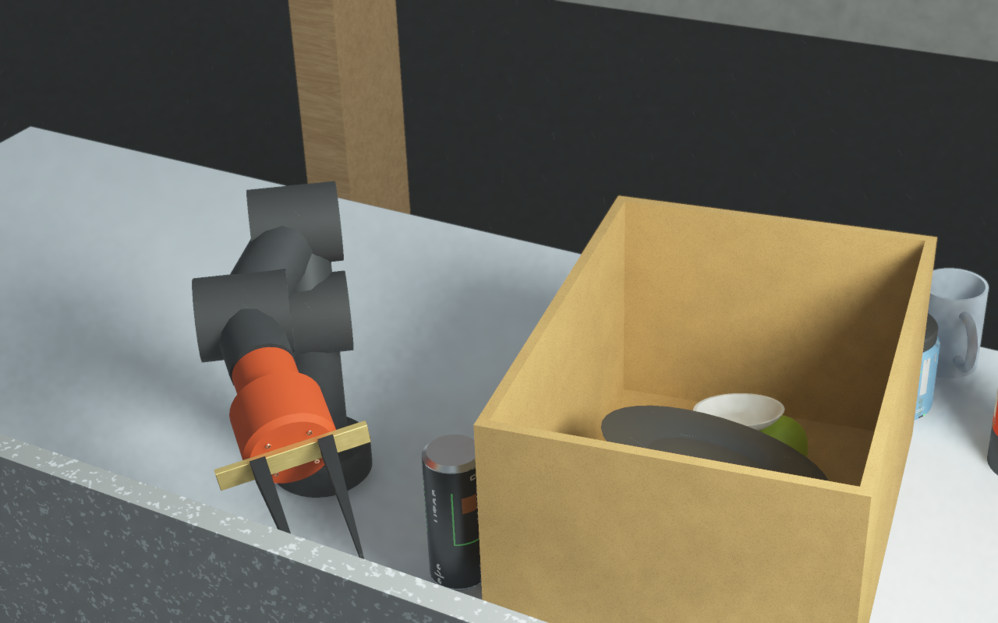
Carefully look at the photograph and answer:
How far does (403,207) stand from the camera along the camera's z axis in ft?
11.70

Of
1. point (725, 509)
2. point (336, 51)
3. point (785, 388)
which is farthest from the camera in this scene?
point (336, 51)

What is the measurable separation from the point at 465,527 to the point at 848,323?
431 mm

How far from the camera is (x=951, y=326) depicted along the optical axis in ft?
5.28

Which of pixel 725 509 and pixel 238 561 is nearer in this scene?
pixel 238 561

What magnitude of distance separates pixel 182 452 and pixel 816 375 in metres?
0.63

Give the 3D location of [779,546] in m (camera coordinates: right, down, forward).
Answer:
(0.207, 0.173, 1.175)

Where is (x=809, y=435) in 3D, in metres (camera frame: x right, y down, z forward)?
(0.304, 0.122, 1.558)

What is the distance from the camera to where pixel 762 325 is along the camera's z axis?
1.54 meters

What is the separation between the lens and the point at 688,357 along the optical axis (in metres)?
1.59

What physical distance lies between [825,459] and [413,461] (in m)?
0.40

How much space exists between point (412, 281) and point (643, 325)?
35.9cm

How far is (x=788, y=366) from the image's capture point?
1.56m

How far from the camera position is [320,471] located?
148.5 cm

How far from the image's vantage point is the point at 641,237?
154.0 cm

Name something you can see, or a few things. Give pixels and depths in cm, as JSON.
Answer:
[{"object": "can", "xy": [451, 512], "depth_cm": 133.5}, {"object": "mug", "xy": [957, 319], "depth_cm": 160.4}]

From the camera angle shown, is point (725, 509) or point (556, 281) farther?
point (556, 281)

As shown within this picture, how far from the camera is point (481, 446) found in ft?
4.02
